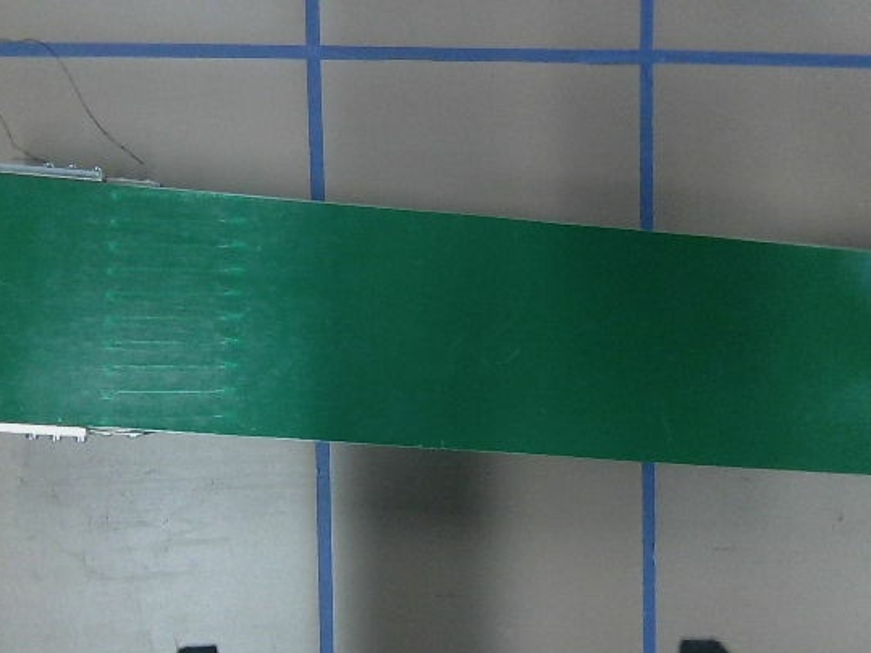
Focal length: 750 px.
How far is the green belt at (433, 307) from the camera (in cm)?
47.5
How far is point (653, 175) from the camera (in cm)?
55.5
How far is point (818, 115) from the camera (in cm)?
56.4
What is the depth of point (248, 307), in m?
0.463
